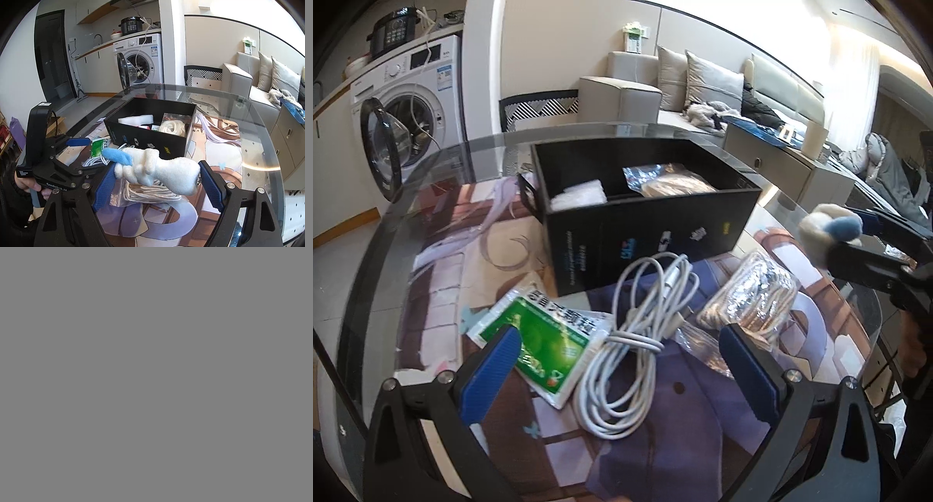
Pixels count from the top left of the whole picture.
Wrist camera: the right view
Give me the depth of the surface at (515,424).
10.0 centimetres

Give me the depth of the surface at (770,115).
122.9 centimetres

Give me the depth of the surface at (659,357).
14.3 centimetres

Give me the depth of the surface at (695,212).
15.9 centimetres

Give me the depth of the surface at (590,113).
114.6 centimetres

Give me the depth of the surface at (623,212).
13.5 centimetres

